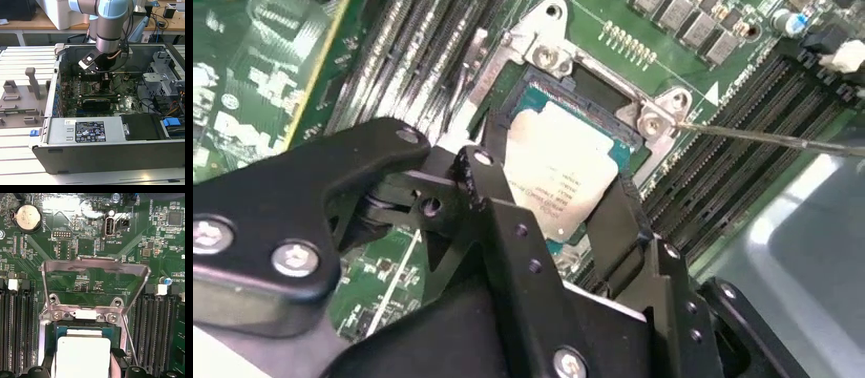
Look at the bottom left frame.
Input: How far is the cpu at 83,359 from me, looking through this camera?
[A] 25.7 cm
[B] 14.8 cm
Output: B
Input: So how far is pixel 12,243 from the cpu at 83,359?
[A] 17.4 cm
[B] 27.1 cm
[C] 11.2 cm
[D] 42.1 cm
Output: C
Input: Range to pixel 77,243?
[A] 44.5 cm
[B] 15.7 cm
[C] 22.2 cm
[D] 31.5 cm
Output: B
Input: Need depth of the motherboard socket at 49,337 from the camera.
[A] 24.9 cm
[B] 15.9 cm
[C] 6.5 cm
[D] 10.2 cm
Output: B
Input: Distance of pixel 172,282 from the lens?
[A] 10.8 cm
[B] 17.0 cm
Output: B
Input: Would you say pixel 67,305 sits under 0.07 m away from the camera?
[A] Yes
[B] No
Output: B
